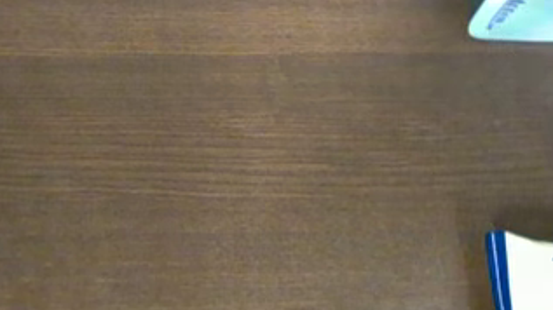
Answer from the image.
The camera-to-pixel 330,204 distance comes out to 15.7 inches.
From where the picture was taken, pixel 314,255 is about 15.2 inches away.
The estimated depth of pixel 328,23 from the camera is 17.1 inches.
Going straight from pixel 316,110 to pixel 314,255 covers 4.1 inches.
